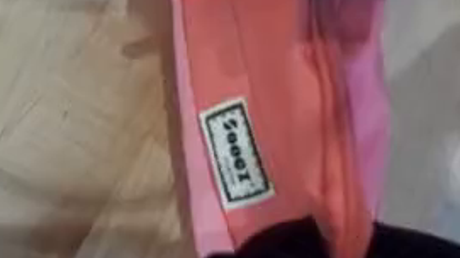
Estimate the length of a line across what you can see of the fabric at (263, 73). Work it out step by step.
Real size ~ 6.7 cm
Edge pixels: (176, 78), (383, 68)
Size in the image = sqrt((383 - 176)**2 + (78 - 68)**2) = 207 px
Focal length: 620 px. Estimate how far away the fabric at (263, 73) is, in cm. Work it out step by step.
Distance = focal length * real size / size in the image = 620 * 6.7 / 207 = 20.1 cm
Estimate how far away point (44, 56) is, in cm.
24.7
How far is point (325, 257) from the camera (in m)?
0.165
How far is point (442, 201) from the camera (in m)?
0.296
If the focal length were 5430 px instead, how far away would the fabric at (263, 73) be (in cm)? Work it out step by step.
Distance = focal length * real size / size in the image = 5430 * 6.7 / 207 = 175.8 cm
